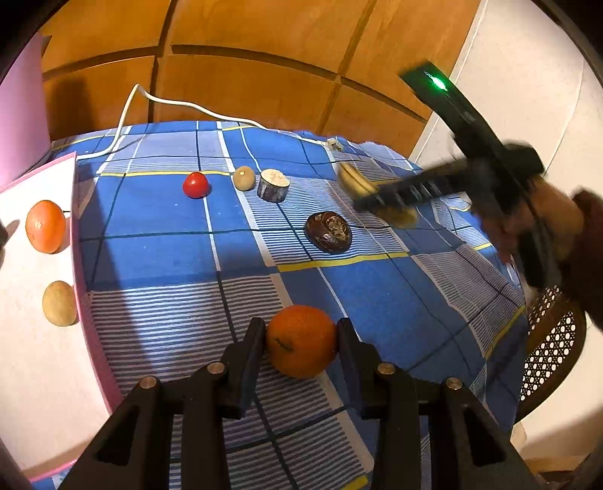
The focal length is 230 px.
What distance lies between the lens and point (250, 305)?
146 mm

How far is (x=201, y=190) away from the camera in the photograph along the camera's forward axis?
202mm

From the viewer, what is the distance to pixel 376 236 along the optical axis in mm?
259

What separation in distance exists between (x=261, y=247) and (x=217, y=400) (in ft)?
0.458

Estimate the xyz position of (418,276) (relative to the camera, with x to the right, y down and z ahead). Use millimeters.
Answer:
(129, 14, 229)

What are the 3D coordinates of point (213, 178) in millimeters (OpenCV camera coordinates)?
(-99, -97, 241)

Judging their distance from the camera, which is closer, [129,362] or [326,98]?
[129,362]

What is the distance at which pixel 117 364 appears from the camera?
87 mm

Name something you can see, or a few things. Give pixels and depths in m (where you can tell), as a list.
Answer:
- red tomato (196, 185): 0.197 m
- orange (302, 341): 0.103 m
- wicker chair (550, 339)
- dark brown fruit (329, 232): 0.199 m
- blue checked tablecloth (170, 245): 0.157 m
- small tan fruit (58, 303)

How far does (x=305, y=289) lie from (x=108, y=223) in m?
0.177

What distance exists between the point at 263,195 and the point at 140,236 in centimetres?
13.3

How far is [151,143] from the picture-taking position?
0.260 metres

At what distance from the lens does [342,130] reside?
52.7 centimetres

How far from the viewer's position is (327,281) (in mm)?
184

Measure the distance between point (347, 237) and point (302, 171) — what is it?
6.56 inches

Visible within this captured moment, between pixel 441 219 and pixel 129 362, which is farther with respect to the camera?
pixel 441 219

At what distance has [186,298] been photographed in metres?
0.133

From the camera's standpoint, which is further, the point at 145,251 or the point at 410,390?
the point at 145,251
